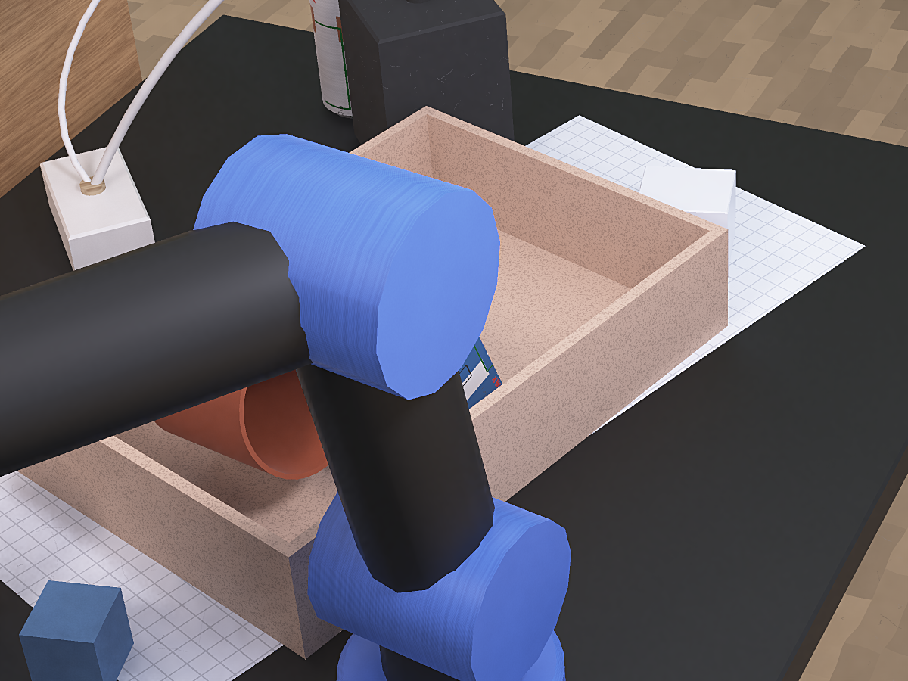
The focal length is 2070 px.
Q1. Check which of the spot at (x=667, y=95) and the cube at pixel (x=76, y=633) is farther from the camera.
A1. the spot at (x=667, y=95)

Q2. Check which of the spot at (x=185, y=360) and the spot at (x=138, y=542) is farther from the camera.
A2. the spot at (x=138, y=542)

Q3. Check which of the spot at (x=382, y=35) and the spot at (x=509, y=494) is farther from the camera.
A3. the spot at (x=382, y=35)

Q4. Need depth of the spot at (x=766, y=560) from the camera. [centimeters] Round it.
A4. about 116cm

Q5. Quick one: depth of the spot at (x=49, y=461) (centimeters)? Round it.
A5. about 123cm

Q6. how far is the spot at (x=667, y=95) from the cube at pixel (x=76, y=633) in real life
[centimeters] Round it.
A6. about 182cm

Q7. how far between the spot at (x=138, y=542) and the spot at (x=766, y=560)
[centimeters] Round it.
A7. about 36cm

